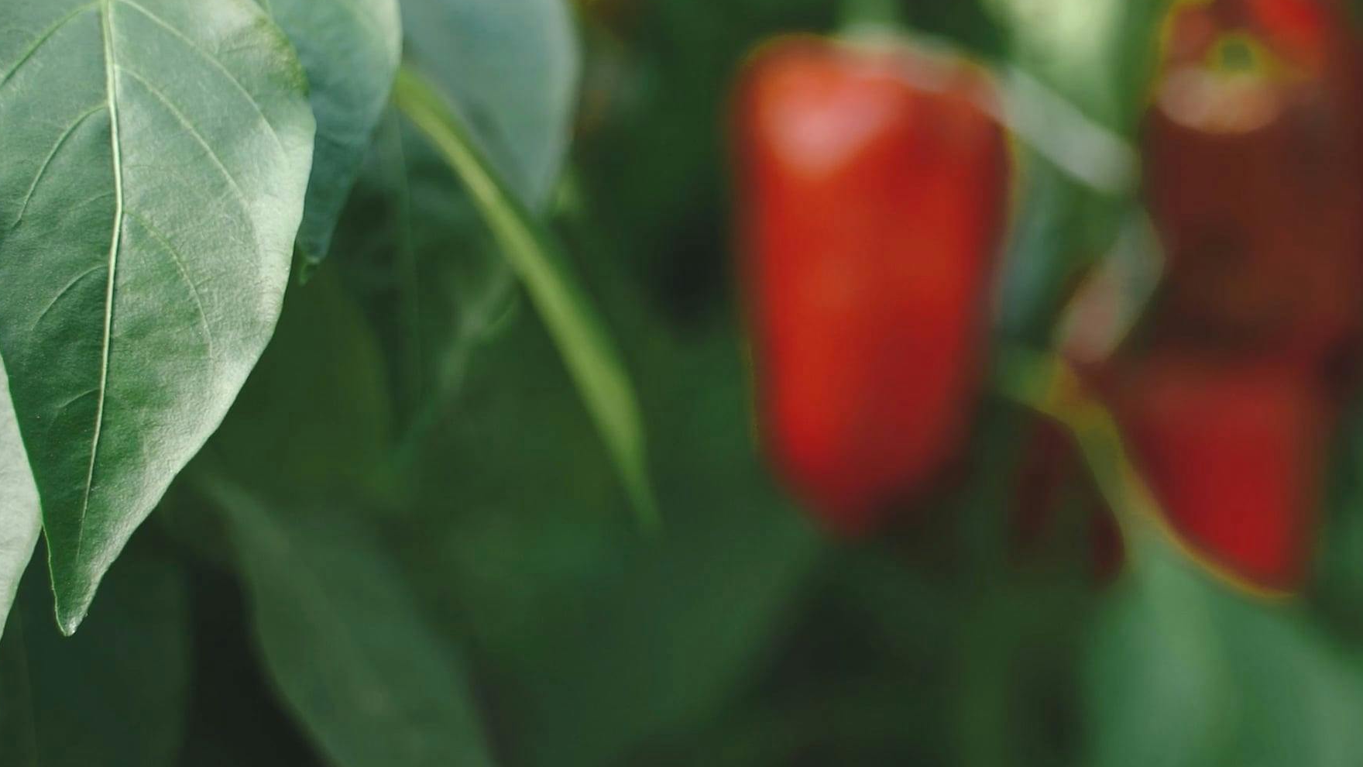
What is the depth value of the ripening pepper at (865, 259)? 56.8 centimetres
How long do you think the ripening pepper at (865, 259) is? 11.0 centimetres
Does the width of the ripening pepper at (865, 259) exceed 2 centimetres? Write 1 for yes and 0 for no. 1
